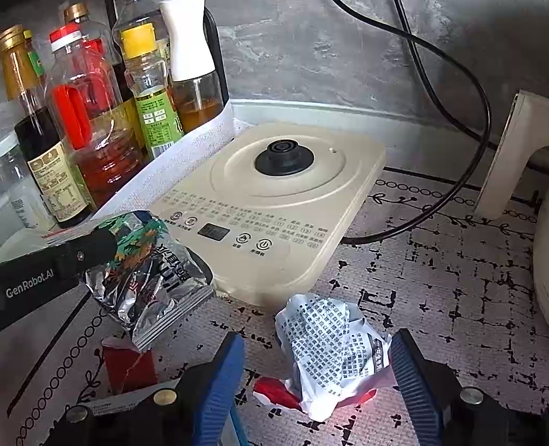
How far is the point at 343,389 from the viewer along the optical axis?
0.127 m

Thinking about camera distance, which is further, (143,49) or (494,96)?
(143,49)

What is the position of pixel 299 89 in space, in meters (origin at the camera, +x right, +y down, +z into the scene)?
(0.026, -0.159, 0.356)

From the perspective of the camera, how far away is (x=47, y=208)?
32.9 cm

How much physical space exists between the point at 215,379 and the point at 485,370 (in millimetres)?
165

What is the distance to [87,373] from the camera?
0.615 feet

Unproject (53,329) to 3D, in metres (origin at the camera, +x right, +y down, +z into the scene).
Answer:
(-0.199, 0.086, 0.220)

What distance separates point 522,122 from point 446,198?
0.083 metres

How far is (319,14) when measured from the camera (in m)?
0.285

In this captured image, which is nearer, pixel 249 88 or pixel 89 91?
pixel 89 91

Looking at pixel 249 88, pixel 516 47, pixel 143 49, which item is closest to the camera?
pixel 516 47

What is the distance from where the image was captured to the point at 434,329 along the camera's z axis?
0.178 meters

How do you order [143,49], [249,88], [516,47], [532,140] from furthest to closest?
[249,88] > [143,49] > [516,47] > [532,140]

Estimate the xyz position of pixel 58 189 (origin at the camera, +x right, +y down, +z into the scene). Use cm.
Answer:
(-24.7, -4.4, 30.2)

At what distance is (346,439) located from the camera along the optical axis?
13.8 cm

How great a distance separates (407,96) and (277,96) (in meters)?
0.159

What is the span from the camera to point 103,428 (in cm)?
6.3

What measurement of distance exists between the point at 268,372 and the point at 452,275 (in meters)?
0.149

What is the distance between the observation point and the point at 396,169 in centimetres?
32.5

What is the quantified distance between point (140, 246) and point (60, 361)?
0.132m

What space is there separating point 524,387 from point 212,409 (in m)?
0.185

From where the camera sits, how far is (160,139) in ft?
1.095

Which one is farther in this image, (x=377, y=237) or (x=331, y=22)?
(x=331, y=22)
